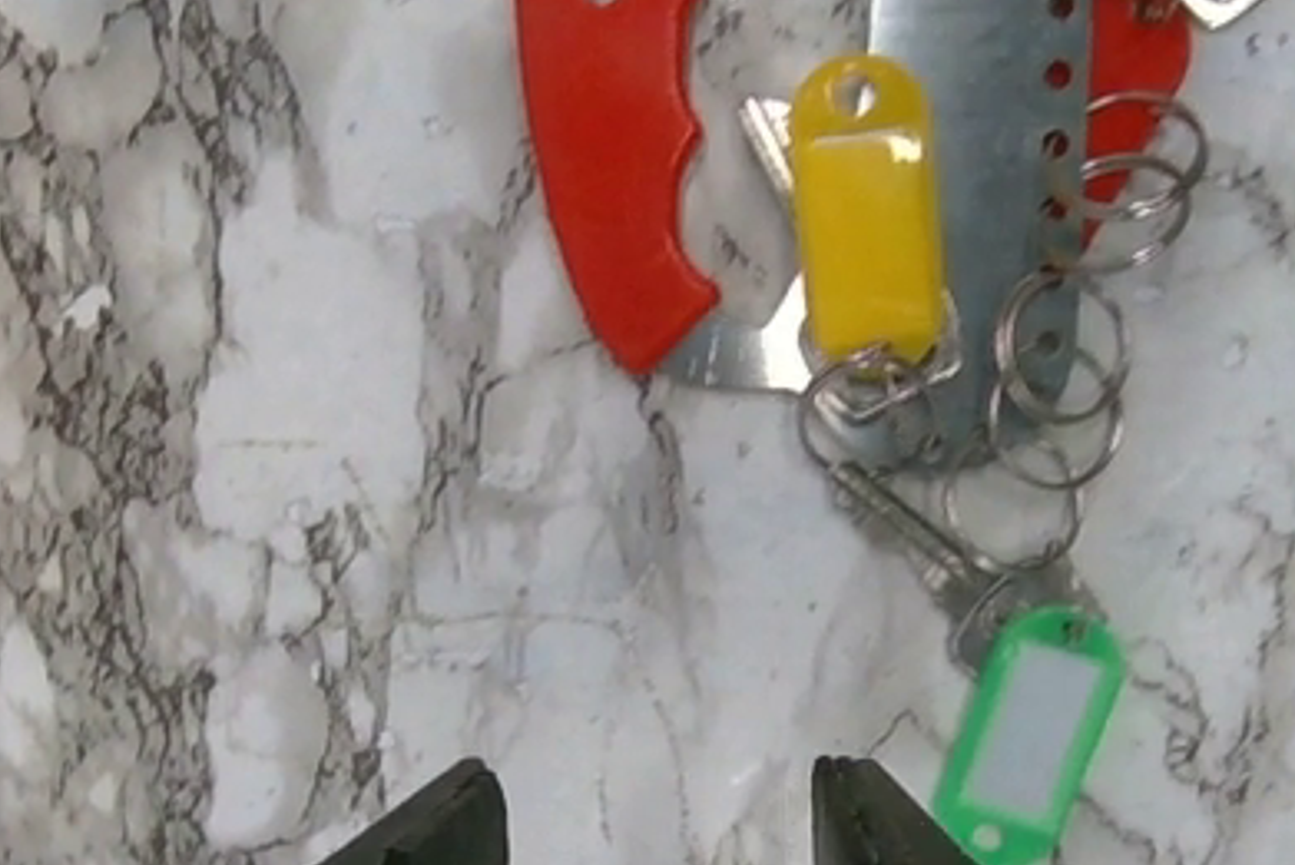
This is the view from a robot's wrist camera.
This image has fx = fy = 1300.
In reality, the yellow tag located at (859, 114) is 2 centimetres wide.
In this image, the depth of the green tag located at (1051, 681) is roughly 22 centimetres.
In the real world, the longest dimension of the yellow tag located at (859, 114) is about 4 centimetres.
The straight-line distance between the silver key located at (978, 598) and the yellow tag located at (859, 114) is 8 centimetres.
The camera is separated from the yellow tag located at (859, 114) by 20 centimetres.
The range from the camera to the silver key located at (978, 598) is 22 centimetres.
